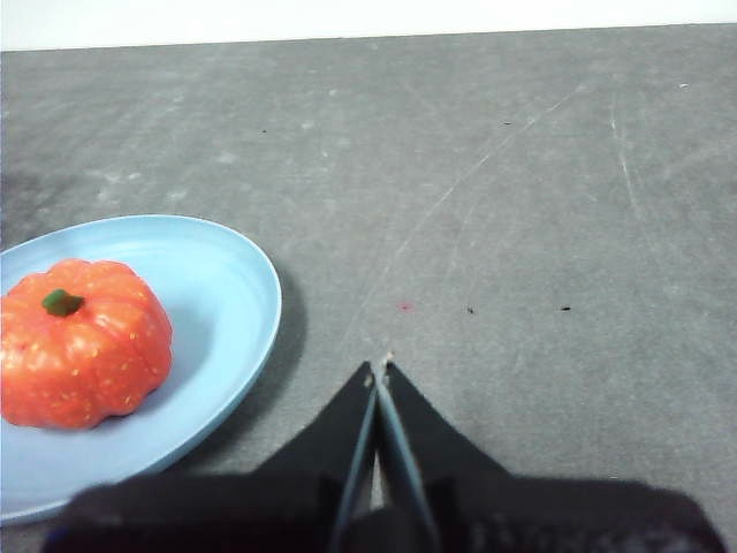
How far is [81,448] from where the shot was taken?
9.20 inches

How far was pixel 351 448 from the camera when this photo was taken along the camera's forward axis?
8.6 cm

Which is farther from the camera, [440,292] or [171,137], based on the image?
[171,137]

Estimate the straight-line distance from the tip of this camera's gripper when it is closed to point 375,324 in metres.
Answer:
0.155

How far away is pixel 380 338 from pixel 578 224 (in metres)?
0.165

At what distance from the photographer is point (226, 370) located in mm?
265

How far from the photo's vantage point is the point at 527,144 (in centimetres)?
43.9

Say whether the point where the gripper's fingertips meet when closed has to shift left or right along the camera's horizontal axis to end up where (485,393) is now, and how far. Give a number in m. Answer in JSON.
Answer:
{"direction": "right", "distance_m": 0.052}

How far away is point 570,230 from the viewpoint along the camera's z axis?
344 millimetres

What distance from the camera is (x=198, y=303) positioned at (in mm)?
304

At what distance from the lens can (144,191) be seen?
0.409m

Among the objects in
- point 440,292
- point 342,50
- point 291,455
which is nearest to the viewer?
point 291,455

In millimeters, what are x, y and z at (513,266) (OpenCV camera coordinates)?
(83, -5, 320)

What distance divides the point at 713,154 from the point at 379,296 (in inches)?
11.99

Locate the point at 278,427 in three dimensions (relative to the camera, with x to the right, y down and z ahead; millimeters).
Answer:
(-46, 71, 241)

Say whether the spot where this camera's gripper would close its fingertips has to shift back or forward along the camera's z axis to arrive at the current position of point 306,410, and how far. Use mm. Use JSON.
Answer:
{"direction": "forward", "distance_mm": 113}

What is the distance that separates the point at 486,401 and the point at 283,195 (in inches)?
9.03

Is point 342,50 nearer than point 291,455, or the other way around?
point 291,455

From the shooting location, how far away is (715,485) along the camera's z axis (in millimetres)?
210

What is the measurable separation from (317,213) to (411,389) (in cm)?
27.9

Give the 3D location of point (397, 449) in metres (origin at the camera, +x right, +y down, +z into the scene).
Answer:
(0.004, 0.031, 0.093)

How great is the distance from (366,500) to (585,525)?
65 mm

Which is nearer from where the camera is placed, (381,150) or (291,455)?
(291,455)

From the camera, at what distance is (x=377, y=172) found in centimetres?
41.6

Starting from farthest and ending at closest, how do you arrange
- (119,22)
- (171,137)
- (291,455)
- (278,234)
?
(119,22) → (171,137) → (278,234) → (291,455)

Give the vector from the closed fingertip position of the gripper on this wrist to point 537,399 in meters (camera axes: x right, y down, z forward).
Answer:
(0.075, 0.033, 0.111)

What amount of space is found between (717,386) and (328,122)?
378 mm
